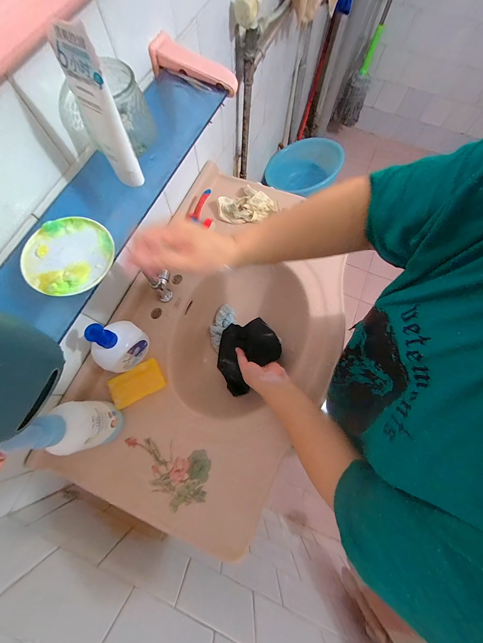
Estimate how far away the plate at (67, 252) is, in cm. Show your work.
Edges: (20, 258), (114, 258)
Physical size ≈ 11.1 cm
Size in pixels = 114 - 20 = 94 px
Focal length ≈ 250 px
Distance from the camera = focal length · physical size / size in pixels = 250 · 11.1 / 94 = 29.5 cm
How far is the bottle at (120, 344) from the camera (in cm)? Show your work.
Edges: (85, 340), (149, 340)
Physical size ≈ 12.0 cm
Size in pixels = 149 - 85 = 64 px
Distance from the camera = focal length · physical size / size in pixels = 250 · 12.0 / 64 = 46.9 cm
